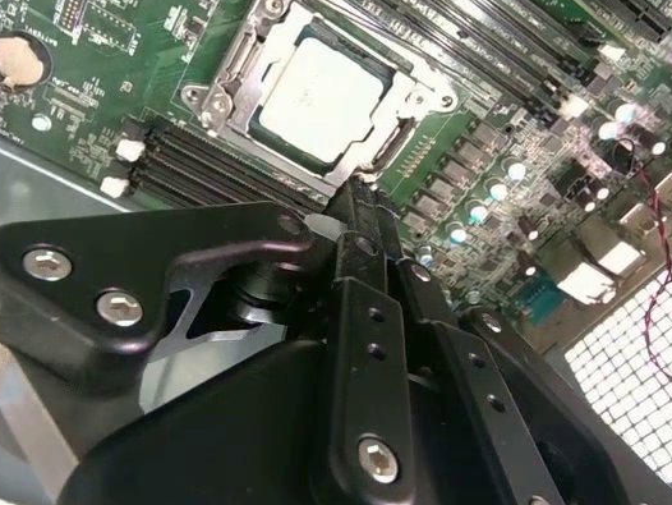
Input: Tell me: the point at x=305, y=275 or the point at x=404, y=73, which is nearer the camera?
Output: the point at x=305, y=275
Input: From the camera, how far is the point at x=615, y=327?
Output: about 9.2 inches
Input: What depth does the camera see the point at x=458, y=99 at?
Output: about 8.5 inches
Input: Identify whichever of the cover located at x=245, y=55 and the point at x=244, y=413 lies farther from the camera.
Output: the cover located at x=245, y=55
